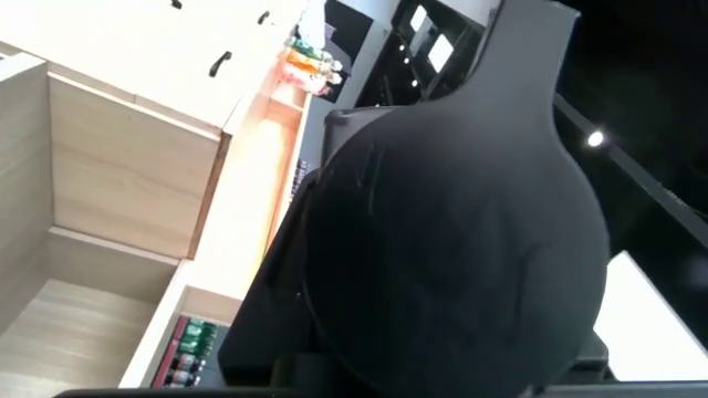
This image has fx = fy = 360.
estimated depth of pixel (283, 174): 1246 millimeters.
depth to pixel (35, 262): 658 millimeters.
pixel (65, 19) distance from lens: 603 millimeters.
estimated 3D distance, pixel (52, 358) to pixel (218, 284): 315 millimeters.
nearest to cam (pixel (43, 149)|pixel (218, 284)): Pixel (43, 149).
